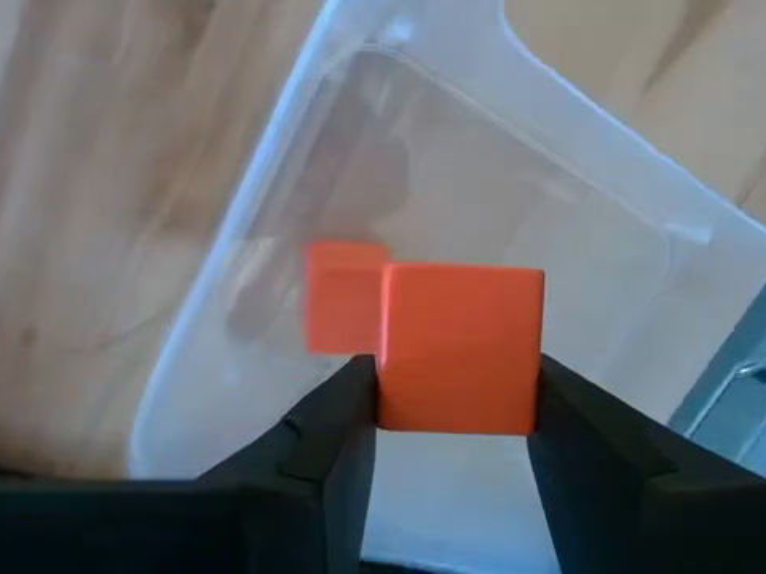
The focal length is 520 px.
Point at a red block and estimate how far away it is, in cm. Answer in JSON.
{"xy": [460, 346], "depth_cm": 9.4}
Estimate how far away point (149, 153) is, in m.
0.166
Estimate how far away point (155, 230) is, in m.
0.174
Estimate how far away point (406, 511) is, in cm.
24.7
